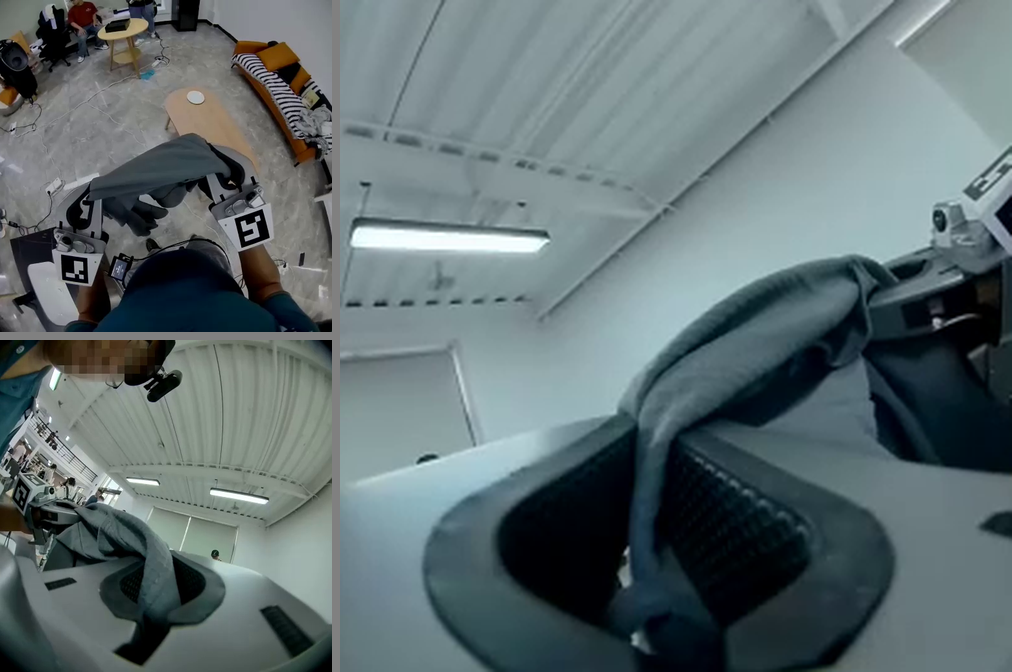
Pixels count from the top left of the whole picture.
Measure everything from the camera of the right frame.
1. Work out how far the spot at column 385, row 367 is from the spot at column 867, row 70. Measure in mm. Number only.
4065
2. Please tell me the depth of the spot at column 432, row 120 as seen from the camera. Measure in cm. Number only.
124.0
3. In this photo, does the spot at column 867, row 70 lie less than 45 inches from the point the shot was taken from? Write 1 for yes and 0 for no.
0
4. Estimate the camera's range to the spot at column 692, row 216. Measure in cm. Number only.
263.6
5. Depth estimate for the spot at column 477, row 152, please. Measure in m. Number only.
1.543
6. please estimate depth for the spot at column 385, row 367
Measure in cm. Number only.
258.8
